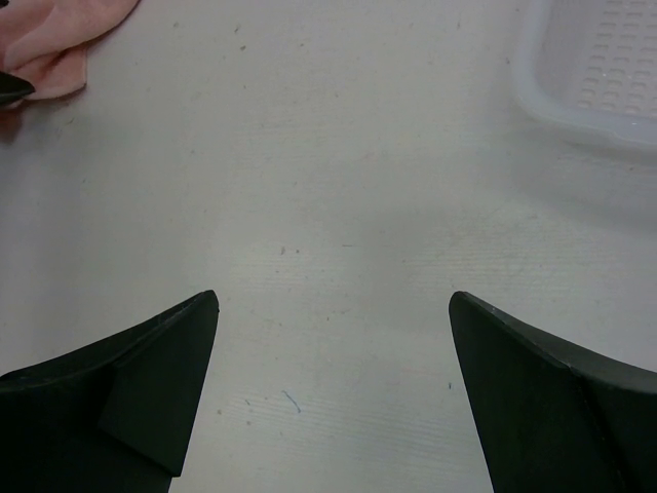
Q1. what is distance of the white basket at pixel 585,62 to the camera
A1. 313 mm

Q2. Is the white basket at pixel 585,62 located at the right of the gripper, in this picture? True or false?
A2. true

